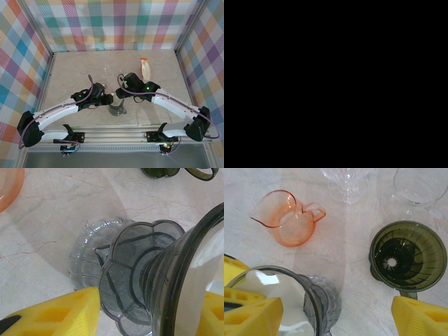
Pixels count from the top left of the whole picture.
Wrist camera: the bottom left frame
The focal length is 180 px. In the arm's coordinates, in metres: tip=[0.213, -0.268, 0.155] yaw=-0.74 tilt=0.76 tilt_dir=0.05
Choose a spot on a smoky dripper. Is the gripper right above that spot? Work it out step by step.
Smoky dripper: pixel (132, 268)
Spot straight below the gripper: (110, 282)
Offset right in the image ≈ 0.017 m
Offset up in the image ≈ 0.007 m
Image right, in the arm's axes = (cos(yaw), sin(yaw)) = (cos(-0.74), sin(-0.74)) = (0.738, -0.674)
Image up, in the arm's axes = (-sin(yaw), cos(yaw)) = (0.674, 0.738)
Move = offset right * image right + offset up * image up = 0.017 * (0.738, -0.674) + 0.007 * (0.674, 0.738) = (0.017, -0.006) m
New position = tip + move = (0.213, -0.268) + (0.017, -0.006) = (0.230, -0.274) m
Length of the move = sqrt(0.017^2 + (-0.006)^2) = 0.018 m
Lined up (within 0.02 m)? 0.018 < 0.02, so yes
